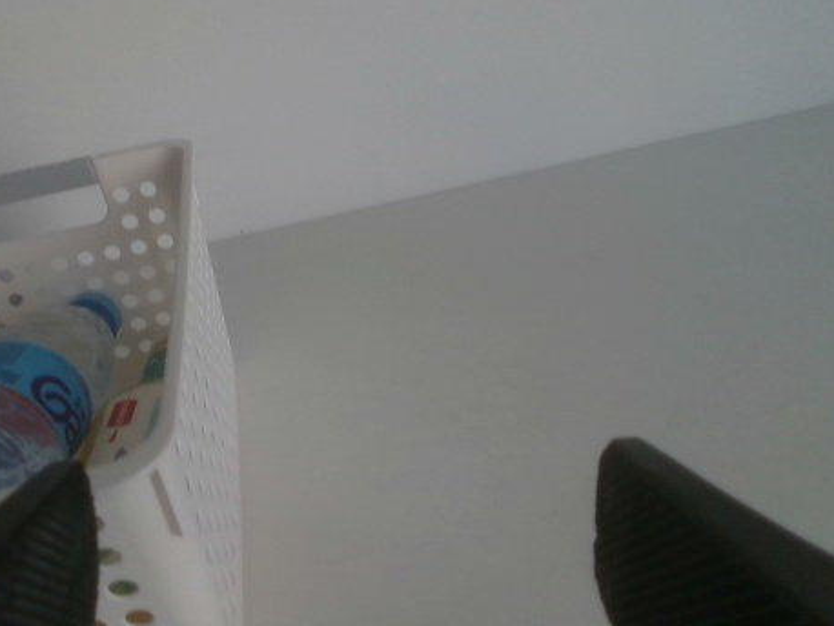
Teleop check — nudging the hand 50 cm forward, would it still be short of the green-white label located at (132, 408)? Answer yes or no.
no
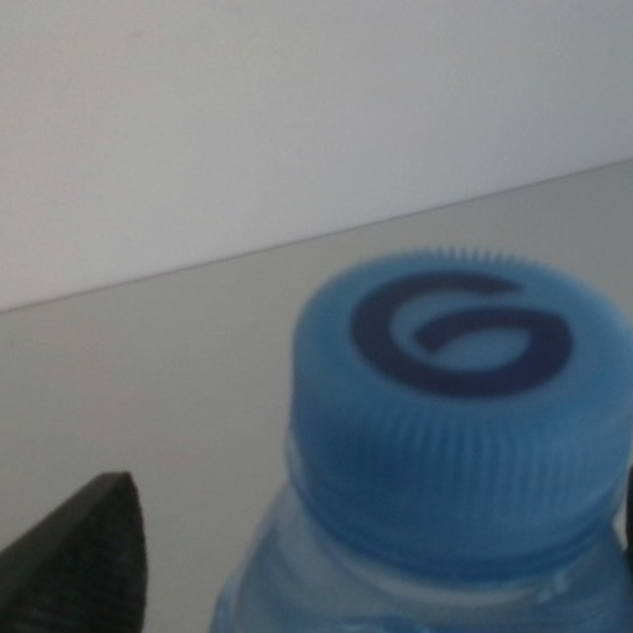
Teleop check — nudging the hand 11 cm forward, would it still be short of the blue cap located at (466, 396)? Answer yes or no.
yes
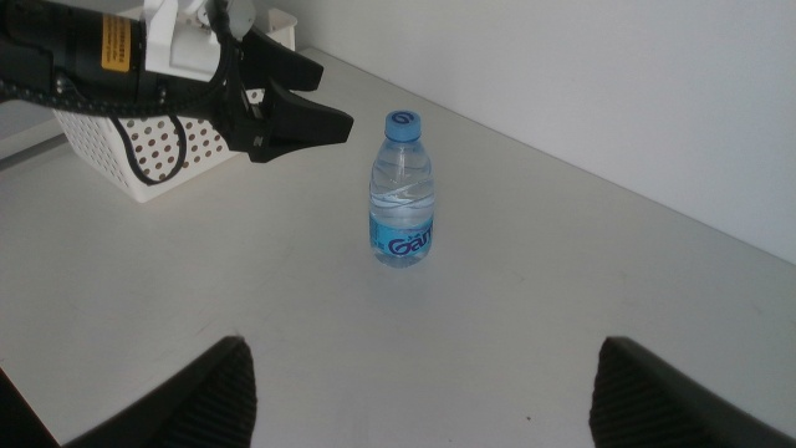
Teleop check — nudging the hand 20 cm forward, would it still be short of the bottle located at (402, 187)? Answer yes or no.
yes
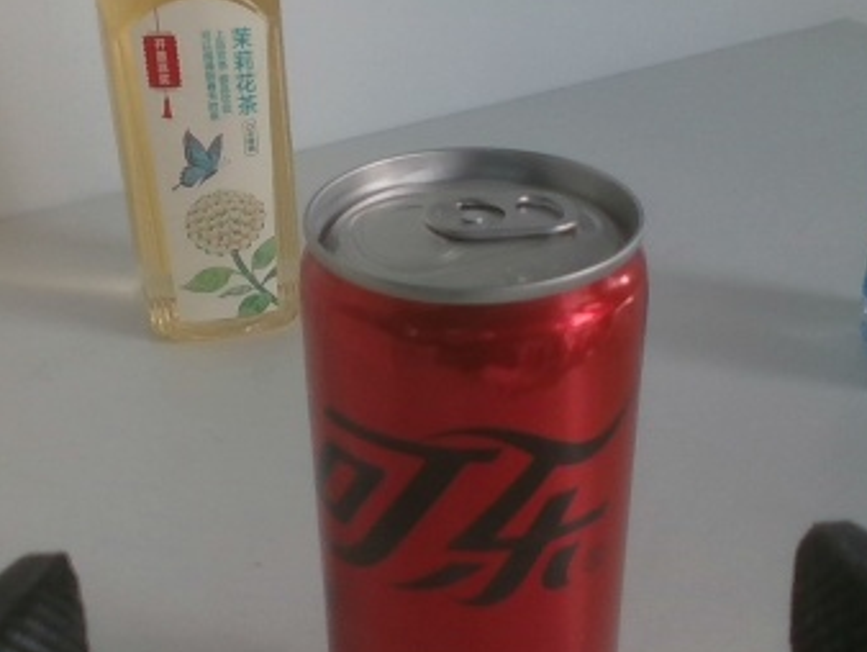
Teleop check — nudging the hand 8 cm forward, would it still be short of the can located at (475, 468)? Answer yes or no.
no
